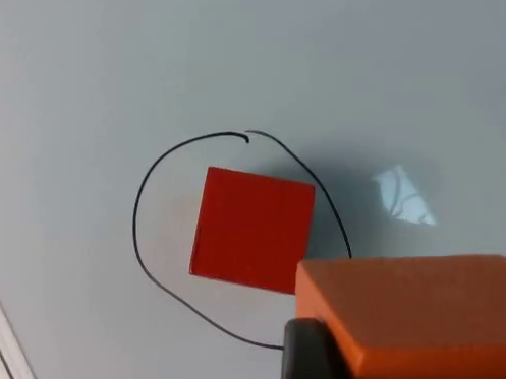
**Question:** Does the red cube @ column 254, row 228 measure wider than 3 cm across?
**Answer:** Yes.

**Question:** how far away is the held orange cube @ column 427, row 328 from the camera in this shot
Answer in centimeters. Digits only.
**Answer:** 10.1

